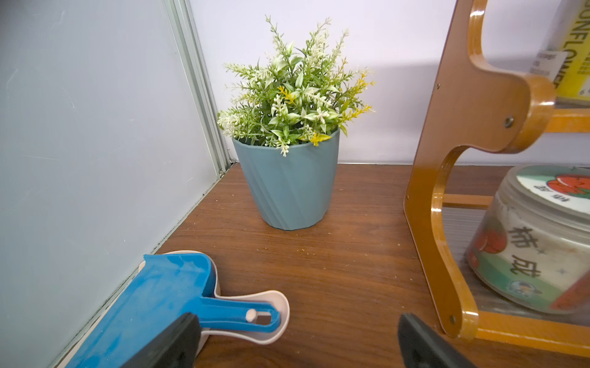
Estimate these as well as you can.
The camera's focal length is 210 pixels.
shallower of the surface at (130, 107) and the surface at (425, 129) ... surface at (425, 129)
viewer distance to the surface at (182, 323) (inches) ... 3.4
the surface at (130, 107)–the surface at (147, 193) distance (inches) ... 4.6
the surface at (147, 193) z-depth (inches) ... 12.6
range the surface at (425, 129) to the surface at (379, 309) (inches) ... 7.4
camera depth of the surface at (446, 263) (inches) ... 7.2
